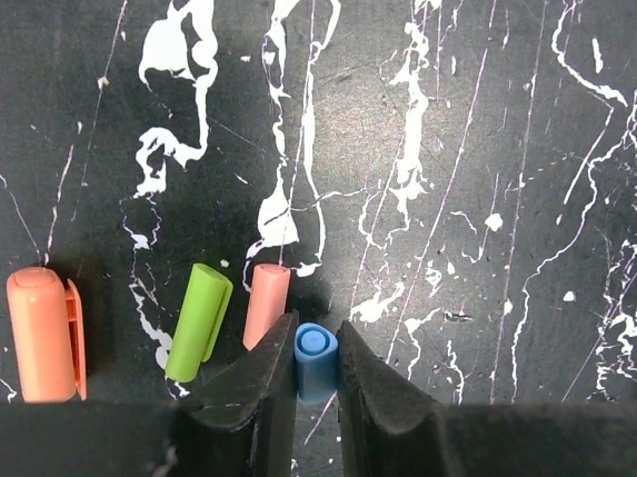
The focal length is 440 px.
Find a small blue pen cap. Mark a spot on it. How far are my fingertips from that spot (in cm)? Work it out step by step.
Where the fingertips would meet: pixel (317, 325), depth ≈ 14.9 cm
Small blue pen cap: pixel (315, 354), depth ≈ 12.5 cm
Forward = object depth - fingertip depth = 12.5 - 14.9 = -2.4 cm
Right of the fingertips ≈ 0.0 cm
Down from the fingertips ≈ 0.5 cm
Distance = √(forward² + right² + down²) = √((-2.4)² + 0.0² + 0.5²) = 2.5 cm
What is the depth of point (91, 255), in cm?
14.3
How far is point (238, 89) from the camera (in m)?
0.135
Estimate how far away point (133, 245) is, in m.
0.144
